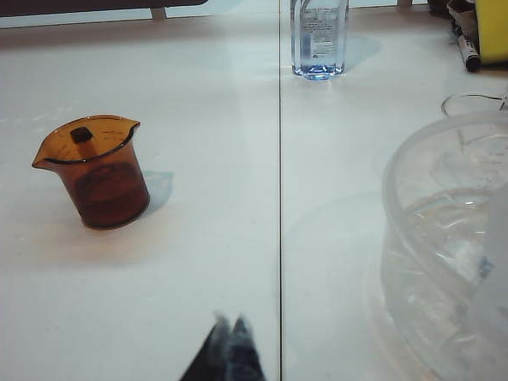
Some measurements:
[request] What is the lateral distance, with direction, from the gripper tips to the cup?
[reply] Maybe 10.5 centimetres left.
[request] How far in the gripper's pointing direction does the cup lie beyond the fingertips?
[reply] 15.0 centimetres from the fingertips.
